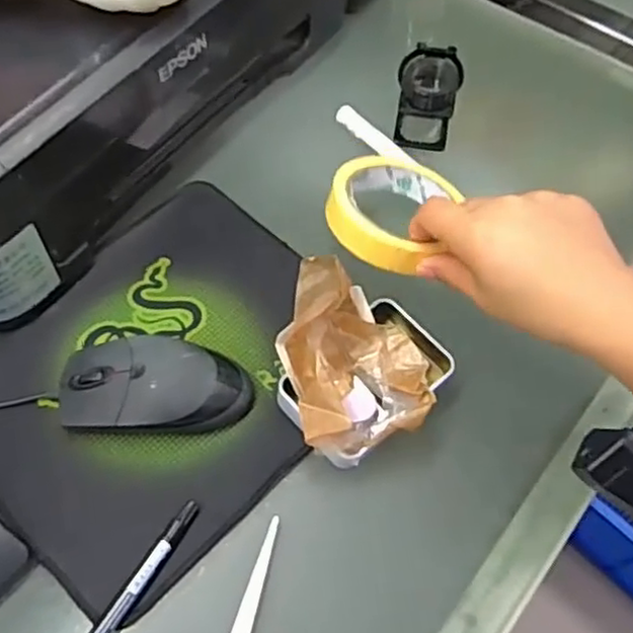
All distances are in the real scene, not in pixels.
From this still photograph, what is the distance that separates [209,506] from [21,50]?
29.3 cm

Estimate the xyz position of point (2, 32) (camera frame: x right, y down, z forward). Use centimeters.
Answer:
(-18.7, -16.8, 41.6)

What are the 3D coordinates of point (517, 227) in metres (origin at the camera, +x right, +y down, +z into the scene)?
(0.103, -0.045, 0.363)

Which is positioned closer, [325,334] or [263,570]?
[263,570]

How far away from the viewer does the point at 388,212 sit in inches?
21.21

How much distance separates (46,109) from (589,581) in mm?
1009

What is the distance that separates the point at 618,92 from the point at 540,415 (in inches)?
12.45

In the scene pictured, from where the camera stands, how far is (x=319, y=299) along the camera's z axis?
15.39 inches

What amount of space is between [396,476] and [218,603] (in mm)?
124

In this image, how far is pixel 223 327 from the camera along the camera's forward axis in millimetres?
452

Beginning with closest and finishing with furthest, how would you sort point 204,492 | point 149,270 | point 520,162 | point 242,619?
1. point 242,619
2. point 204,492
3. point 149,270
4. point 520,162

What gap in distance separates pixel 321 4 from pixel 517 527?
0.417 metres

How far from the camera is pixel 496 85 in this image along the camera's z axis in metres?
0.634

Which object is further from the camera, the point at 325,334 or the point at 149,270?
the point at 149,270

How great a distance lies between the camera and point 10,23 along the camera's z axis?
1.371 ft

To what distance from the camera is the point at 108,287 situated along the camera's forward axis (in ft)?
1.536

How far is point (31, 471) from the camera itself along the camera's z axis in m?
0.396

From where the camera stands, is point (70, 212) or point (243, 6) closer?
point (70, 212)

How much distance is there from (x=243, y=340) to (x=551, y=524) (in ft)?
0.717

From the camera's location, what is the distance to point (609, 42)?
619 mm

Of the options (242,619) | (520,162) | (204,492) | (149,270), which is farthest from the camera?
(520,162)

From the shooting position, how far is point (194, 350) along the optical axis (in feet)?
1.339

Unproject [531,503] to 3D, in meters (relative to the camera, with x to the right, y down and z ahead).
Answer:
(0.126, 0.111, 0.401)
